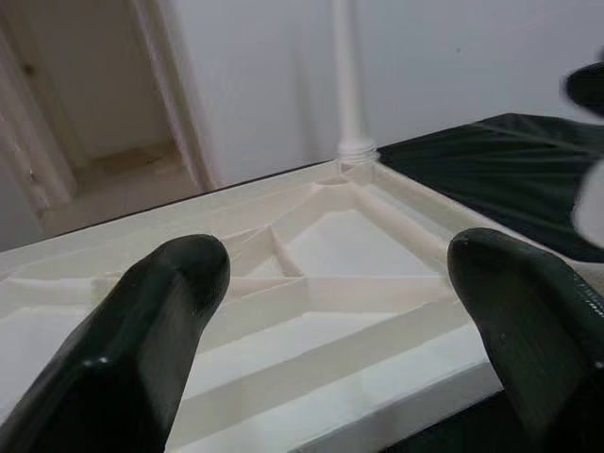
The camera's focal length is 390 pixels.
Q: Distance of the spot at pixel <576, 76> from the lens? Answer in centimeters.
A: 17.6 centimeters
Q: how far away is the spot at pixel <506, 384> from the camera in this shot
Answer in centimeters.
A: 7.8 centimeters
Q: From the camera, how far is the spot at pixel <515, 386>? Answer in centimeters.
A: 7.4 centimeters
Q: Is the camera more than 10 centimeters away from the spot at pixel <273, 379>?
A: Yes
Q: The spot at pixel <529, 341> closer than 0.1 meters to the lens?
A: Yes
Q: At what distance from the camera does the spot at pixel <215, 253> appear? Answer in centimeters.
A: 9.4 centimeters
